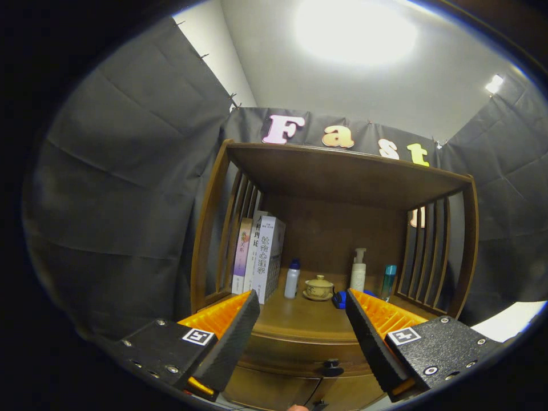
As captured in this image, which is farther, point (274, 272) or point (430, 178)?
point (274, 272)

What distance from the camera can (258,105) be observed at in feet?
6.18

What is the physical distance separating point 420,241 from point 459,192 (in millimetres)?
234

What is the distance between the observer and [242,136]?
4.122 feet

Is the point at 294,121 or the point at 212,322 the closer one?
the point at 212,322

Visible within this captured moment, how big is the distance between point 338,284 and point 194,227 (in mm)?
760

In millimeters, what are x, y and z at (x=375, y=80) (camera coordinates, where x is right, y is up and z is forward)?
(882, 1388, 1174)

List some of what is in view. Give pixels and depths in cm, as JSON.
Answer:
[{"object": "white bottle", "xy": [291, 278], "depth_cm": 46.9}, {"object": "closed drawer", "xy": [297, 351], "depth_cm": 22.2}, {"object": "wooden cabinet", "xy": [331, 171], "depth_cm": 39.5}, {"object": "countertop", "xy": [297, 319], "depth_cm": 32.6}]

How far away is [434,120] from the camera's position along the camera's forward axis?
3.870 feet

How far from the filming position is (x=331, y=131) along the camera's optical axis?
4.224ft

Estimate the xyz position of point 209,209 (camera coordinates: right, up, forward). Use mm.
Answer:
(-117, -7, 326)

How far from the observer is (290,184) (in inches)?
20.85

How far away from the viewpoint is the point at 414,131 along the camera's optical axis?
1.30 m

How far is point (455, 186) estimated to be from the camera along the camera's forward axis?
28.2 cm

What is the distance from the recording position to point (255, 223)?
19.04 inches

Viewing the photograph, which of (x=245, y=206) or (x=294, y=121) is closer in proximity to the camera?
(x=245, y=206)

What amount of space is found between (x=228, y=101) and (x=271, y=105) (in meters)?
0.70

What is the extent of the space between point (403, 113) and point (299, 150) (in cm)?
185.3
